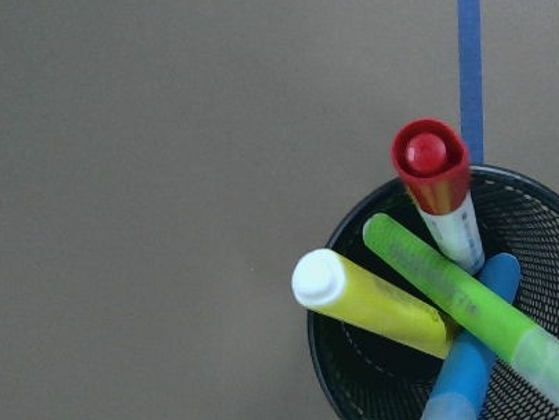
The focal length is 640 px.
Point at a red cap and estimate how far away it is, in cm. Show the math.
Position in the image: (429, 155)
Endpoints: (405, 182), (465, 146)
Span in the image = sqrt((465 - 405)^2 + (182 - 146)^2) = 70 px
True span: about 1.5 cm
Distance = focal length * true span / span in the image = 640 * 1.5 / 70 = 13.7 cm
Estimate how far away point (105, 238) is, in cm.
27.7
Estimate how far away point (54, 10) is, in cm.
28.2
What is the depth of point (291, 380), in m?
0.275
